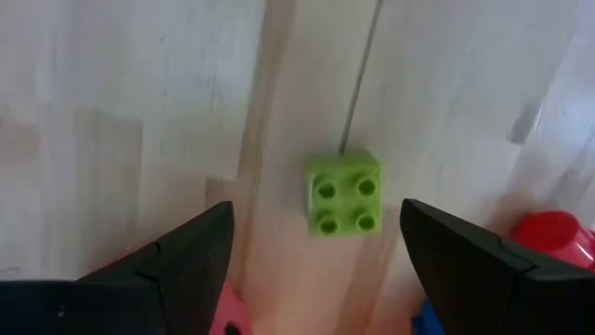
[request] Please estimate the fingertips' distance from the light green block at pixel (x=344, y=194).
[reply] About 0.8 in
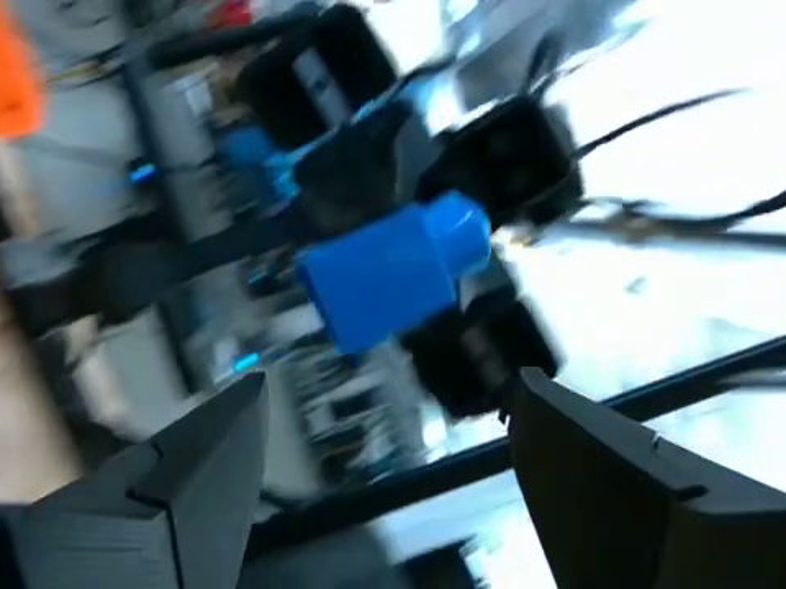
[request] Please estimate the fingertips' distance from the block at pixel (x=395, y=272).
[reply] About 1.5 in
